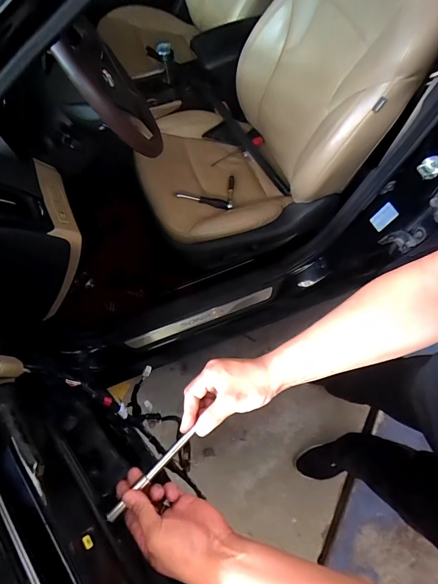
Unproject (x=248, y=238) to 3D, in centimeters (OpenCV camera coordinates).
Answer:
(10.3, -18.4, 115.1)

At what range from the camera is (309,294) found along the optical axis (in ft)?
4.215

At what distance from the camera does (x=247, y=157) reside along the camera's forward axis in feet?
4.133

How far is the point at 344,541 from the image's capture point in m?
1.244

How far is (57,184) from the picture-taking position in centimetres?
73.8

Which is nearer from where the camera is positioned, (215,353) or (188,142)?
(188,142)

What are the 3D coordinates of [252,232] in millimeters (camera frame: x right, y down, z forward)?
(115, -202, 1133)

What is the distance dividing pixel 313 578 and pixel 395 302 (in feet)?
1.030

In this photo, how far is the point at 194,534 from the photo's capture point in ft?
1.276

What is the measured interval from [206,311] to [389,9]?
904mm

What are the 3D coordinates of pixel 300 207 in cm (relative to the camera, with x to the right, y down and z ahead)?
(27.7, -28.8, 113.4)

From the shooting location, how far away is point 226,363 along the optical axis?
0.478 metres

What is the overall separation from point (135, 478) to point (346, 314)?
1.202 feet

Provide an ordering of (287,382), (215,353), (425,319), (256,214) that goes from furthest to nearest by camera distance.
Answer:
(215,353), (256,214), (287,382), (425,319)

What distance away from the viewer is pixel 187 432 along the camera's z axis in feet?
1.540

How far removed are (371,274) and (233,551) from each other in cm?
113.8

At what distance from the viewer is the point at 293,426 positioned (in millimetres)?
1375

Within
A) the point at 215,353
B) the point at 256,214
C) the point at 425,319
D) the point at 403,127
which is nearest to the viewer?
the point at 425,319

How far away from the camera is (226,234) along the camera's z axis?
108.7 cm

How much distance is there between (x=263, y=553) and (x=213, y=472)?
3.280 feet

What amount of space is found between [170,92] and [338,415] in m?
1.445

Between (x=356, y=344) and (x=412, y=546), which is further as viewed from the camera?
(x=412, y=546)
